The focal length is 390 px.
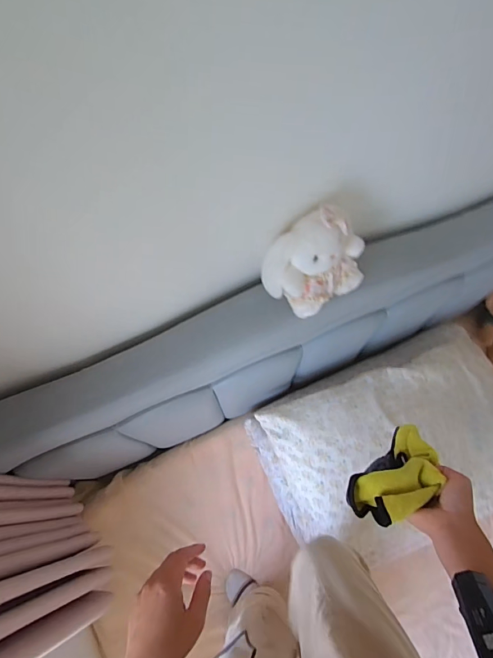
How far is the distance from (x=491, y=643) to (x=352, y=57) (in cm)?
107.9

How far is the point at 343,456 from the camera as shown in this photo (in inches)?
34.02

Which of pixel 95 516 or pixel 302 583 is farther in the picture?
pixel 95 516

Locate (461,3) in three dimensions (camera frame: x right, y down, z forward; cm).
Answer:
(52.6, -78.4, 101.8)

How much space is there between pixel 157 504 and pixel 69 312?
585 mm

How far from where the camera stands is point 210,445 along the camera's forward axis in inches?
43.94

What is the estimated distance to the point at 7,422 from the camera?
0.679 meters

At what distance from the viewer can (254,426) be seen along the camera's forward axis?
1.007 meters

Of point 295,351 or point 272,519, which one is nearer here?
point 295,351

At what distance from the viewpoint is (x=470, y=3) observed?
40.47 inches

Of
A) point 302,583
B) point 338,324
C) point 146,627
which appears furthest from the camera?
point 338,324

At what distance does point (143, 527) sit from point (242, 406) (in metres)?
0.424

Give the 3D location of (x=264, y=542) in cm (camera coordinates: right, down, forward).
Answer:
(5.1, 60.9, 106.4)

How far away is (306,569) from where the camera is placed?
2.119ft

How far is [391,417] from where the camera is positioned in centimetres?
88.3

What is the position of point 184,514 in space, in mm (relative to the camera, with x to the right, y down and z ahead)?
(-172, 524, 1063)

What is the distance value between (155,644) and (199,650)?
79.1 centimetres

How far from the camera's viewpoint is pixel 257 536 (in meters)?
1.069

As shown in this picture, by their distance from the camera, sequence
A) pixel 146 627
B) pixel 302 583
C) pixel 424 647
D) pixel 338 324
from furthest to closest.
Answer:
pixel 424 647 → pixel 338 324 → pixel 302 583 → pixel 146 627

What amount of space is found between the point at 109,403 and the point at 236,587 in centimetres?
69.3

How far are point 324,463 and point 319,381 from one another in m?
0.289

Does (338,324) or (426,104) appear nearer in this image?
(338,324)

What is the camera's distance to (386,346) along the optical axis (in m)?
1.111
